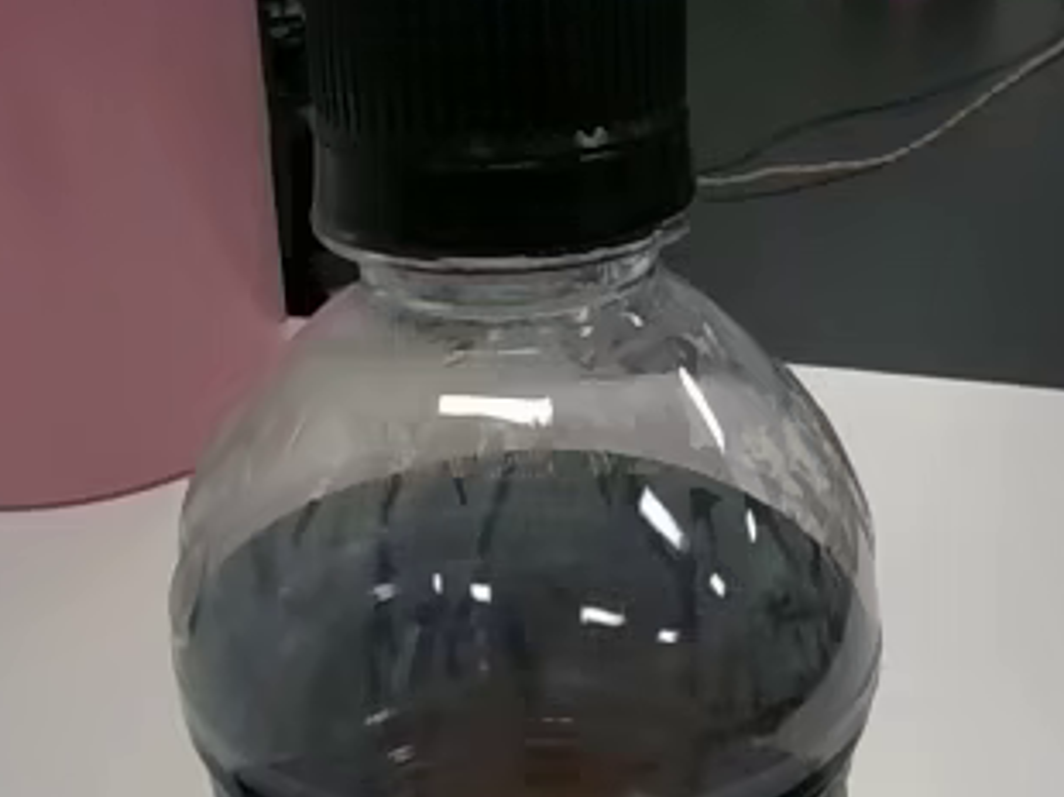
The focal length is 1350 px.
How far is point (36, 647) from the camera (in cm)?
34.2
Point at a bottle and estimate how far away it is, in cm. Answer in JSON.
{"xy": [530, 774], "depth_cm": 10.6}
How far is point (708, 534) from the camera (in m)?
0.108
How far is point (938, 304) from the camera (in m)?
2.766
